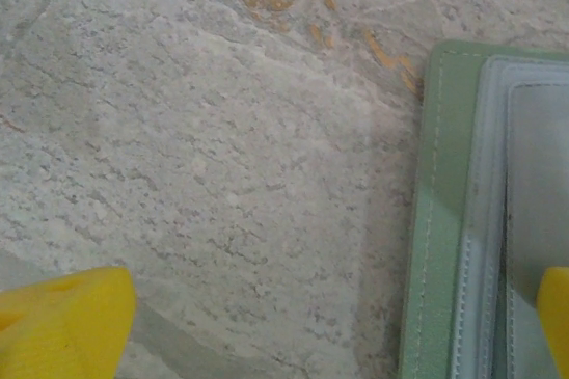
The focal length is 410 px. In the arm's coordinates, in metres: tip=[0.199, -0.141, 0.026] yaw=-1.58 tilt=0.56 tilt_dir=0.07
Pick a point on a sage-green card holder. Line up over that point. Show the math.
Sage-green card holder: at (454, 344)
Where the gripper would land: (337, 276)
Gap right in the image ≈ 0.029 m
Gap up in the image ≈ -0.015 m
Image right, in the arm's axes = (cos(yaw), sin(yaw)) = (cos(-1.58), sin(-1.58)) = (-0.009, -1.000)
Image up, in the arm's axes = (-sin(yaw), cos(yaw)) = (1.000, -0.009)
Move = gap right · image right + gap up · image up = 0.029 · (-0.009, -1.000) + (-0.015) · (1.000, -0.009) = (-0.015, -0.029) m
Target = tip + move = (0.199, -0.141) + (-0.015, -0.029) = (0.184, -0.170) m
Length of the move = √((-0.015)² + (-0.029)²) = 0.033 m
Lined up before the move (within 0.02 m)? 0.033 ≥ 0.02, so no
